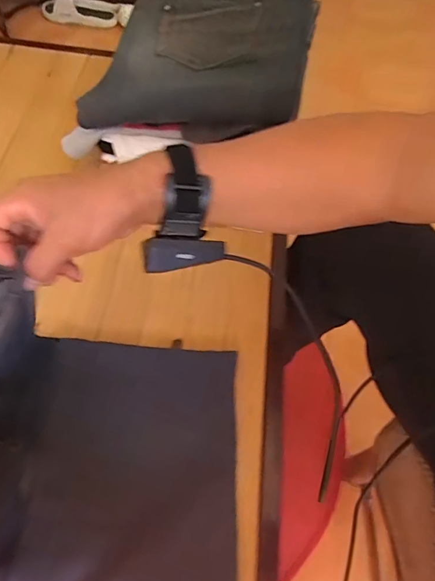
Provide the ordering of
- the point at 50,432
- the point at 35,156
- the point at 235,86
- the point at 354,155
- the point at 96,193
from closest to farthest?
the point at 96,193 < the point at 354,155 < the point at 50,432 < the point at 235,86 < the point at 35,156

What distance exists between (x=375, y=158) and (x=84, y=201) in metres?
0.222

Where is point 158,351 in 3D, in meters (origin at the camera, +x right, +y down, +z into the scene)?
(-0.068, 0.069, 0.471)

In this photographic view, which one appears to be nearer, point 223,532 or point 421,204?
point 421,204

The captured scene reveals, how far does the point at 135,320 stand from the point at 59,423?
14.3 cm

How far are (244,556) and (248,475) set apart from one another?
2.83 inches

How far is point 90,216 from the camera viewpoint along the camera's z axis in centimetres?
31.1

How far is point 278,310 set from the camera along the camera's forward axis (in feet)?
2.163

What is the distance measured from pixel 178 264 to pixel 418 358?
0.951 feet

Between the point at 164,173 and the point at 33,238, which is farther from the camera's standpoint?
the point at 33,238

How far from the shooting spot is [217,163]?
1.099 feet

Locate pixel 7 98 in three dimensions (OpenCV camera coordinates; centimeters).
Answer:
(-32.8, -29.5, 64.9)

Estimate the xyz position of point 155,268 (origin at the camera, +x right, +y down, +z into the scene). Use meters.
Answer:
(-0.053, -0.018, 0.356)

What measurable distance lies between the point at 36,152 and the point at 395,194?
1.752 feet

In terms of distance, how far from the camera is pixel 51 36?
1.498 m

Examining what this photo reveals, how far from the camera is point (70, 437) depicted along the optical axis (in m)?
0.410

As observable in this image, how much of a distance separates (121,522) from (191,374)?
160 mm

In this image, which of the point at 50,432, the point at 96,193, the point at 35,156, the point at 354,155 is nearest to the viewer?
the point at 96,193

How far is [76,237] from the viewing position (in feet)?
1.031

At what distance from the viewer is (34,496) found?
1.236 feet

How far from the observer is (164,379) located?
0.458m

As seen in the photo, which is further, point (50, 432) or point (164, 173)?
point (50, 432)

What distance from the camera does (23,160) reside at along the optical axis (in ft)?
2.103
